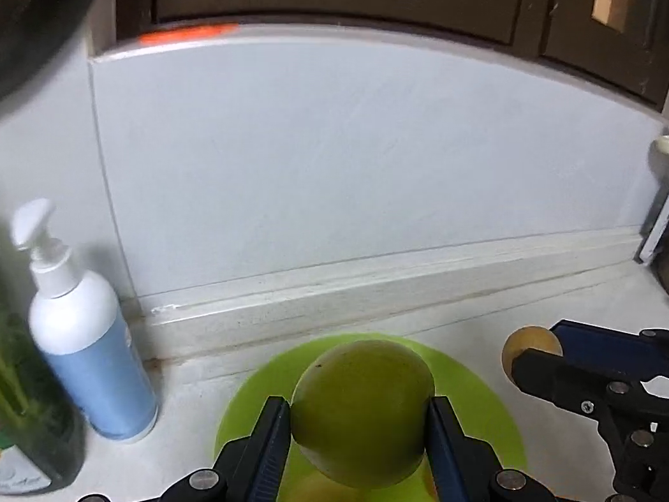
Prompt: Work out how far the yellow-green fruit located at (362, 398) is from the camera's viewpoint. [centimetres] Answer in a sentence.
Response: The range from the camera to the yellow-green fruit located at (362, 398) is 10.2 centimetres.

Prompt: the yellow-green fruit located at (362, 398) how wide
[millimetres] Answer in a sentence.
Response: Width-wise, the yellow-green fruit located at (362, 398) comes in at 38 millimetres.

